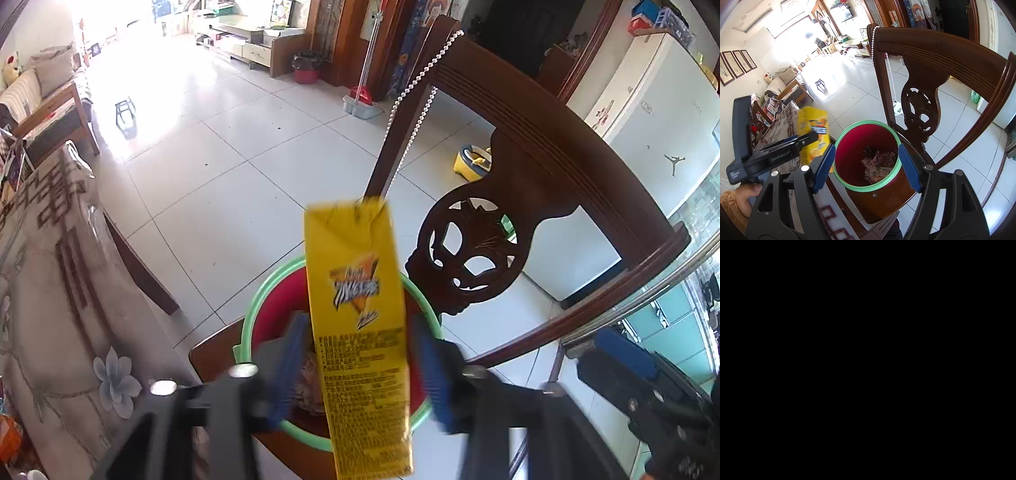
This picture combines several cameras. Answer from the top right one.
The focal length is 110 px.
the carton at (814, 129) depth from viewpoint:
7.7 inches
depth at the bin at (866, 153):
20.1 inches
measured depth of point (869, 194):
18.1 inches
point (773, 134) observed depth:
20.1 inches
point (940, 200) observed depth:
22.0 inches
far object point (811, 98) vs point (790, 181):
point (811, 98)
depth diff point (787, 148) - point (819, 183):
1.5 inches
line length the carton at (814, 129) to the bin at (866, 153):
14.3 inches
